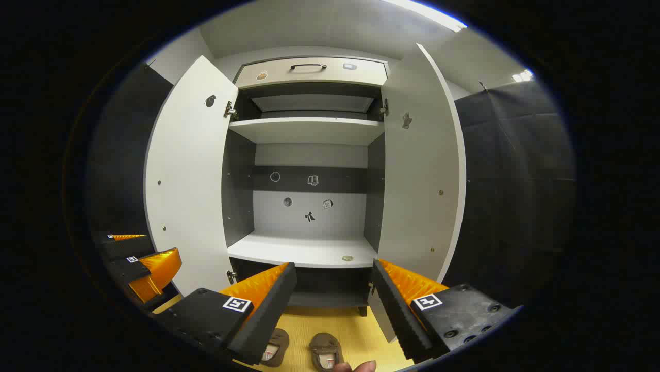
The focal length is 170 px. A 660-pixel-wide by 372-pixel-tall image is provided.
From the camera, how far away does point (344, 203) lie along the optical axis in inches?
28.31

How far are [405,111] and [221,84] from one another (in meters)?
0.470

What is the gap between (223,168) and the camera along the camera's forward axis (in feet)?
1.336

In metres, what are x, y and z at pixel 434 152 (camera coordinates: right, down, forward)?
(0.161, -0.067, 0.214)

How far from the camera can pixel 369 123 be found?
0.428 meters

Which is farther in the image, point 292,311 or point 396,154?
point 292,311

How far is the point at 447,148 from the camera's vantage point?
18.2 cm

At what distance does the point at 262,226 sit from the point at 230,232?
24.0cm

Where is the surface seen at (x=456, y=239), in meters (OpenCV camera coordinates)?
(0.169, 0.076, 0.166)

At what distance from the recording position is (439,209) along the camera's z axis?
204mm

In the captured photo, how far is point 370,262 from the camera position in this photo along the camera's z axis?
43.5 centimetres

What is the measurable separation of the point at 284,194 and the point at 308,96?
1.520ft

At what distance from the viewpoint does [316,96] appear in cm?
51.1

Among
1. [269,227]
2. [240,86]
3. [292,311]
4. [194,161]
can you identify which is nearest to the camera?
[194,161]

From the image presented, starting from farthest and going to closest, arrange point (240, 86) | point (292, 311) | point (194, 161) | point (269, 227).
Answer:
1. point (269, 227)
2. point (292, 311)
3. point (240, 86)
4. point (194, 161)

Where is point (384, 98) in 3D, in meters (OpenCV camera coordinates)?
(0.157, -0.306, 0.399)

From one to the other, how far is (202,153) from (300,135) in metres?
0.356

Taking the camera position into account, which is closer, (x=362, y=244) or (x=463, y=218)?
(x=362, y=244)

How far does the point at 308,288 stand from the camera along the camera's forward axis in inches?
20.34

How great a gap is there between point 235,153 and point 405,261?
60.1 cm

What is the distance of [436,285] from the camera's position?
80mm

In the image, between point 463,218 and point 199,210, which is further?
point 463,218

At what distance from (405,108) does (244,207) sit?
64.7cm
